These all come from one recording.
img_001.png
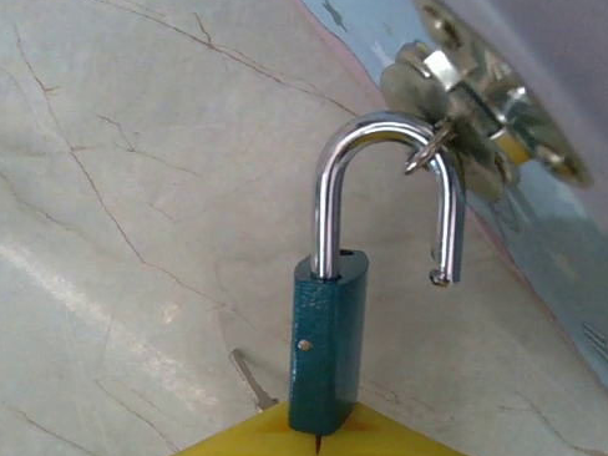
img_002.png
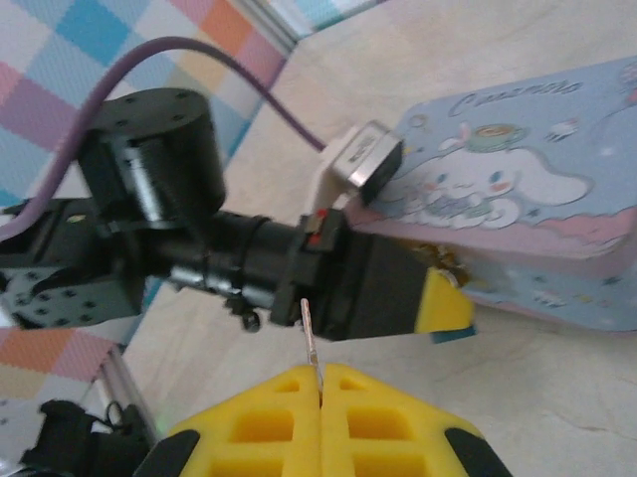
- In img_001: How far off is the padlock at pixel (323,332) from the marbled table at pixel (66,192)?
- 76 millimetres
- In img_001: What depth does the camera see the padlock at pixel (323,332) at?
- 69 millimetres
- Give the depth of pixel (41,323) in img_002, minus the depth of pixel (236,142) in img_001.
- 121 millimetres
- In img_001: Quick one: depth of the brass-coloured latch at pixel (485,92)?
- 56 millimetres
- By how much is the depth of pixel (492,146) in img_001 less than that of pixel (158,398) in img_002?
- 473 millimetres
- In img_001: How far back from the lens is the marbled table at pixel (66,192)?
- 114 millimetres
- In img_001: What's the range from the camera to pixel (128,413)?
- 116 millimetres
